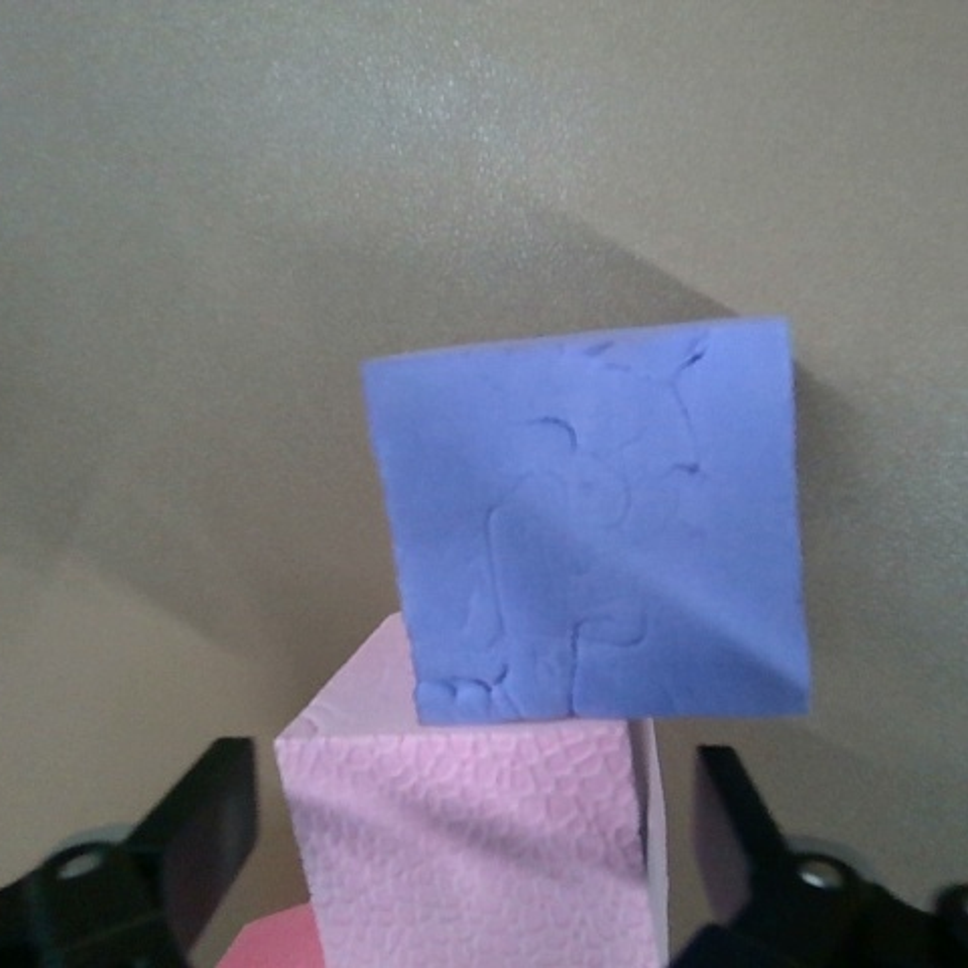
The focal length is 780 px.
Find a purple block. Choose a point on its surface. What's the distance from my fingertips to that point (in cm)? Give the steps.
Where the fingertips would meet: pixel (475, 788), depth ~ 16.4 cm
Purple block: pixel (591, 489), depth ~ 11.4 cm
Forward = object depth - fingertip depth = 11.4 - 16.4 = -5.0 cm
Right of the fingertips ~ 2.0 cm
Down from the fingertips ~ -6.3 cm
Distance = sqrt(forward**2 + right**2 + down**2) = sqrt((-5.0)**2 + 2.0**2 + (-6.3)**2) = 8.3 cm
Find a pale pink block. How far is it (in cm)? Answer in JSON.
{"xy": [462, 845], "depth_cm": 12.9}
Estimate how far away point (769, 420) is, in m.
0.11
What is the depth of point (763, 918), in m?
0.09
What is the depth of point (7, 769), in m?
0.22
